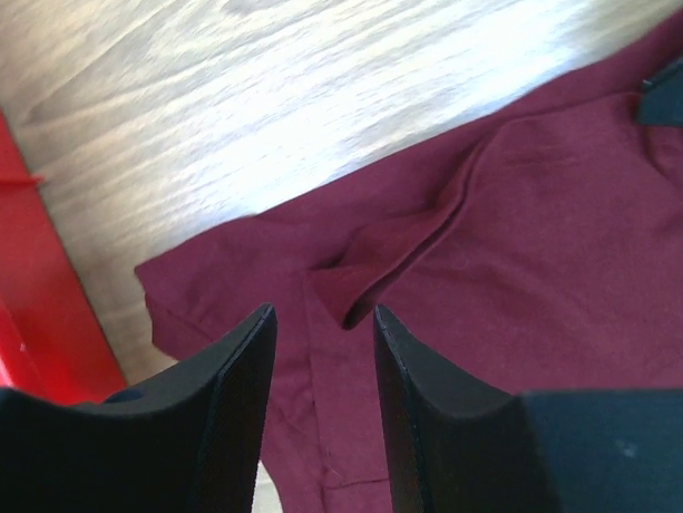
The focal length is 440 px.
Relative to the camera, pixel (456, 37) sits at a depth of twenty centimetres.
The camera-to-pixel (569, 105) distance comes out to nineteen centimetres.
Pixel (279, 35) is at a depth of twenty centimetres.
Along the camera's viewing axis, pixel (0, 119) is twenty-two centimetres out.
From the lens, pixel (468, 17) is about nineteen centimetres away.
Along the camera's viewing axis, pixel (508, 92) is twenty centimetres out.
